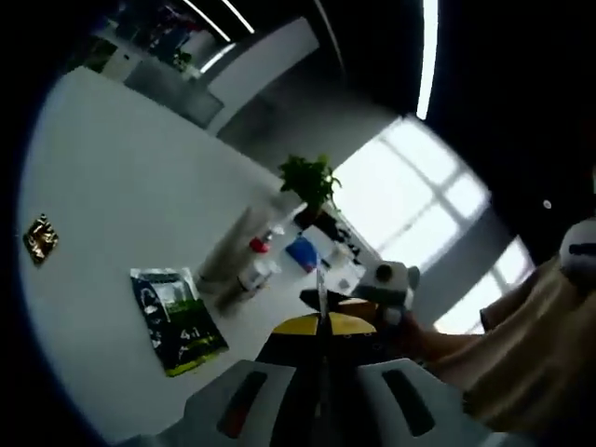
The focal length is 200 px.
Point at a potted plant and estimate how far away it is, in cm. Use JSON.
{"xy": [311, 179], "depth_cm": 99.9}
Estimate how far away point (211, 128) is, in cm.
226.1
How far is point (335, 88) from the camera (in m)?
2.535
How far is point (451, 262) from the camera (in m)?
1.912
